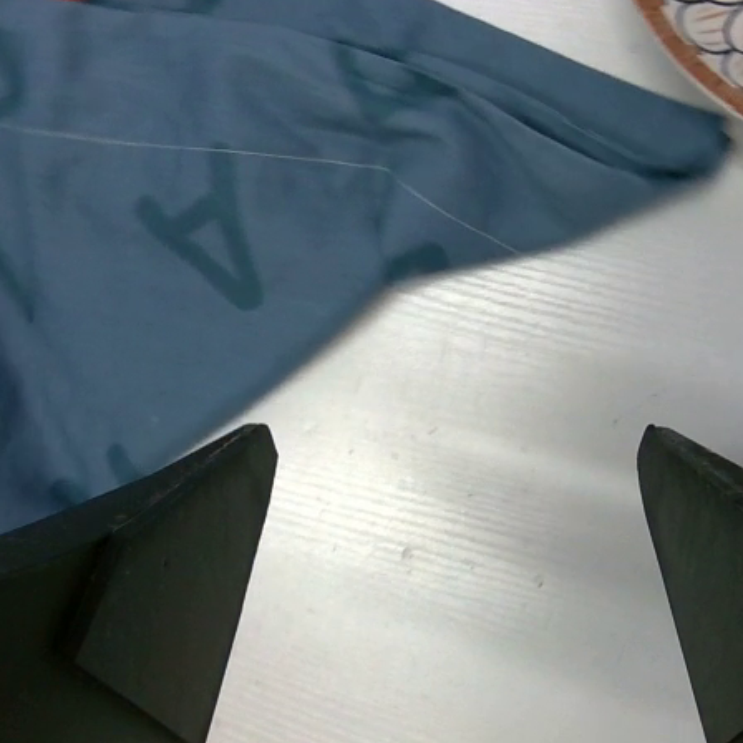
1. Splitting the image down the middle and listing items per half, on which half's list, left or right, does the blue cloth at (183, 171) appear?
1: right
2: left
2
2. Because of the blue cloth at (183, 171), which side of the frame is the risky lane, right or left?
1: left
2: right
1
